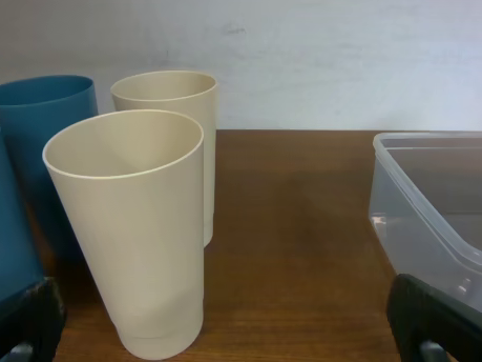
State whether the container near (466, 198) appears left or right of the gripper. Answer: right
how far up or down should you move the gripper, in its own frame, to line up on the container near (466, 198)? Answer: down: 4.9 in
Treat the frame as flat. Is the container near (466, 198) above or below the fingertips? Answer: above
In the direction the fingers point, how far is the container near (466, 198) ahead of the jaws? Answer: 10.4 in
